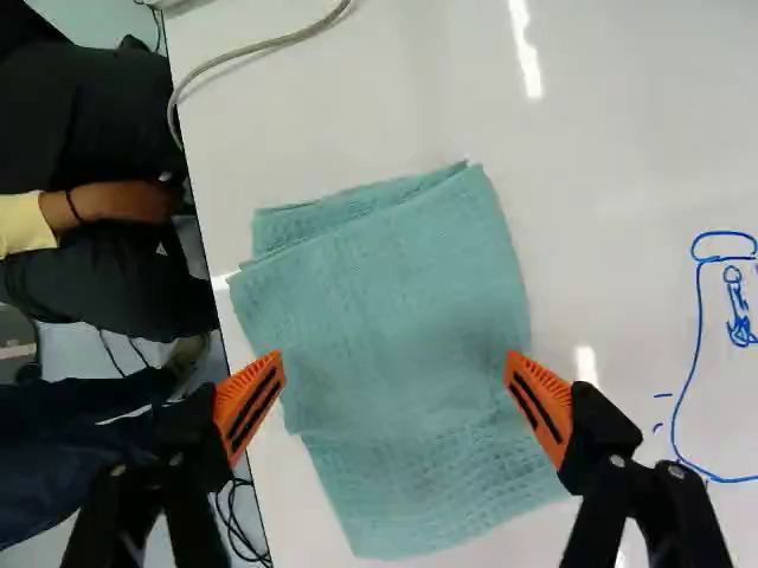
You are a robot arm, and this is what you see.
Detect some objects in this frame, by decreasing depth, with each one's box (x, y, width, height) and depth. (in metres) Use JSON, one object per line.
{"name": "grey cable", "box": [167, 0, 187, 149], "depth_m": 0.199}
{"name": "teal cloth towel", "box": [230, 163, 333, 397], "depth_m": 0.184}

